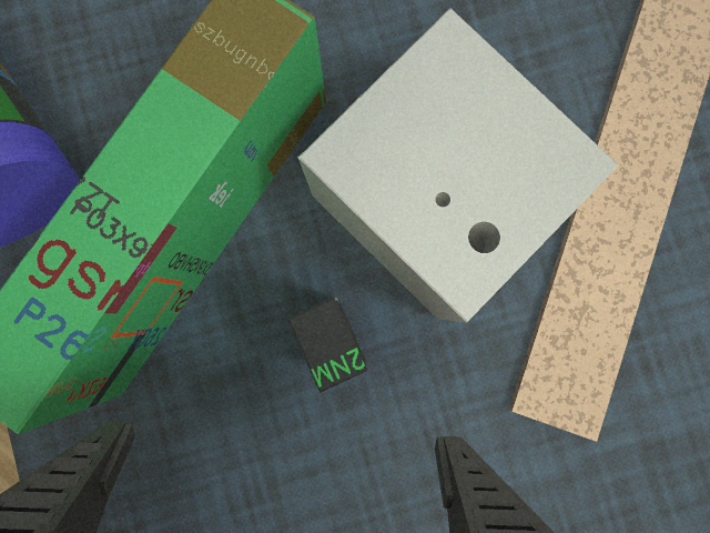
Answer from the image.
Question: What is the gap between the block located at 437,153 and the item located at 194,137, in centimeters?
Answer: roughly 1.7 cm

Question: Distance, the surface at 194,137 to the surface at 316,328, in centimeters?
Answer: roughly 6.2 cm

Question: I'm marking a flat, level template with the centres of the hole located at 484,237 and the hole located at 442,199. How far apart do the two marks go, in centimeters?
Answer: roughly 1.6 cm

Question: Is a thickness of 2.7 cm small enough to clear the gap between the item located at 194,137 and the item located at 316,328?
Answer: yep

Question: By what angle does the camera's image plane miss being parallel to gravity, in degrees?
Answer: roughly 85°

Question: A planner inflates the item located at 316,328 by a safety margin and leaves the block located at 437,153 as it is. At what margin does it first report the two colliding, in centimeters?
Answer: roughly 2.1 cm

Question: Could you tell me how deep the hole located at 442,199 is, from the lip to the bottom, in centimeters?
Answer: roughly 0.7 cm

